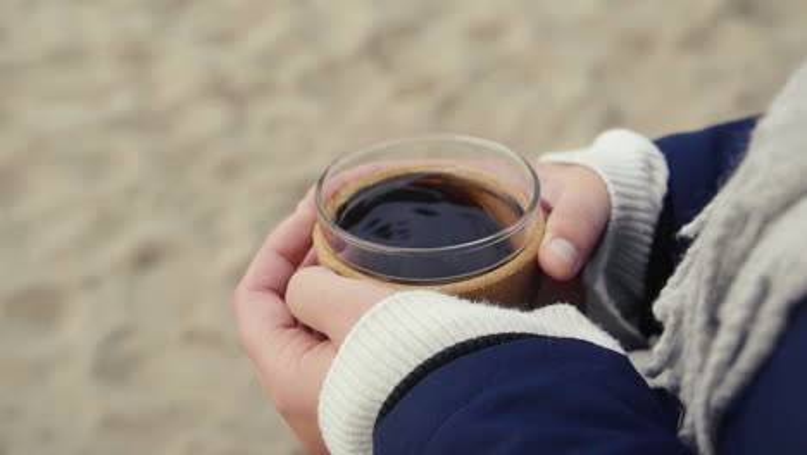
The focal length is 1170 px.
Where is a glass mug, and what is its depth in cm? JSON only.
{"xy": [433, 218], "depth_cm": 45.3}
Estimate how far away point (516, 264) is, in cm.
43.7
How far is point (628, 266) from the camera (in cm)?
51.7
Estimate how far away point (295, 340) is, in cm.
46.4
